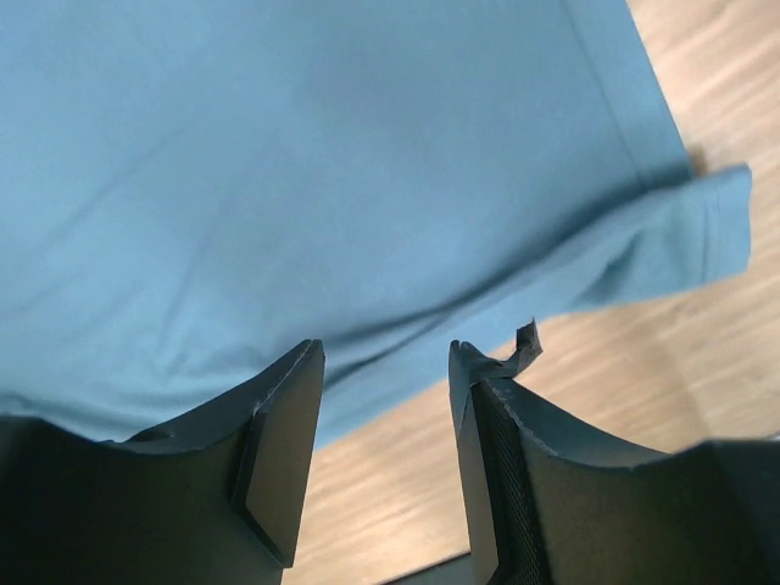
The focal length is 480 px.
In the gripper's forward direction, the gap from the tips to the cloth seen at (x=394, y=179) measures 5.8 inches.
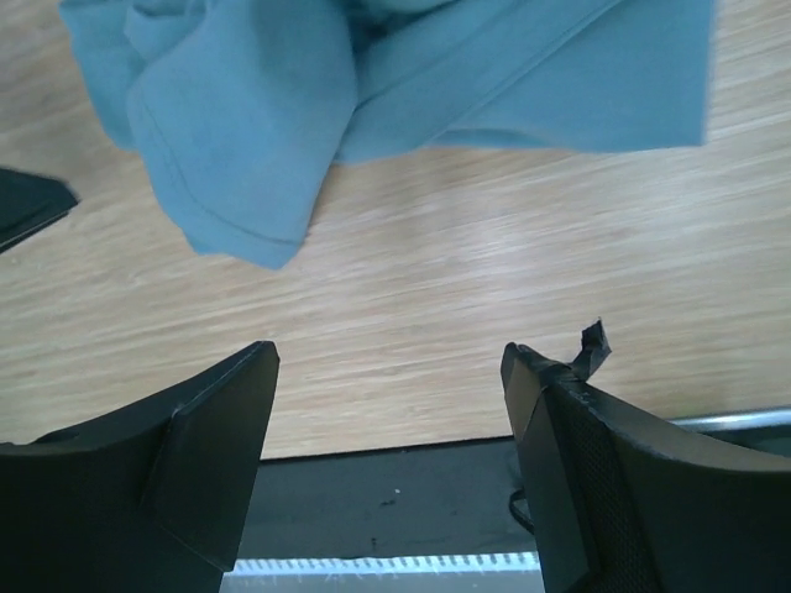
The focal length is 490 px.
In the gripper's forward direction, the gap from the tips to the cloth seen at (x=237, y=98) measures 4.2 inches.
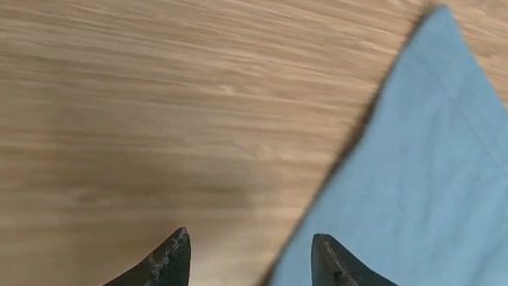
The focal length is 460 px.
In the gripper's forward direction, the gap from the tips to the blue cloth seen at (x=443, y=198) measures 2.0 inches.
